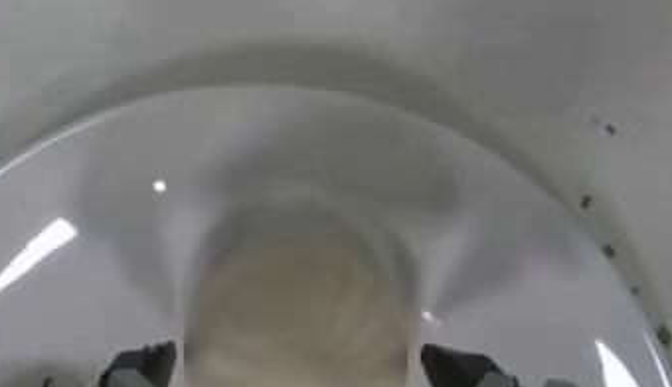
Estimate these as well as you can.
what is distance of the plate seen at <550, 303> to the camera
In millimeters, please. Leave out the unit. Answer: 252
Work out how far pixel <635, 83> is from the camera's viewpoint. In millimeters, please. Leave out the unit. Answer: 277
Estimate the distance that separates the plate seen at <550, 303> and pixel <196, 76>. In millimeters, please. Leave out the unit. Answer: 159
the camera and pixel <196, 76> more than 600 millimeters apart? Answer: No
